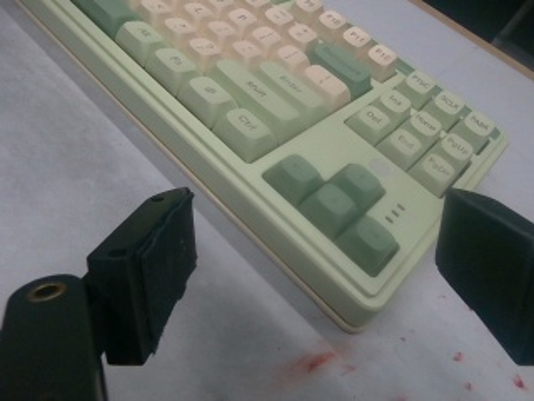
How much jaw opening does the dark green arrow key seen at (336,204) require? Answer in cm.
1.6 cm
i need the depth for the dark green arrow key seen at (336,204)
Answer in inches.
5.4 in
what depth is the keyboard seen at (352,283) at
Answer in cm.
12.8 cm
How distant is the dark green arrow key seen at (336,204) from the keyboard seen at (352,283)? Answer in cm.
2.9 cm
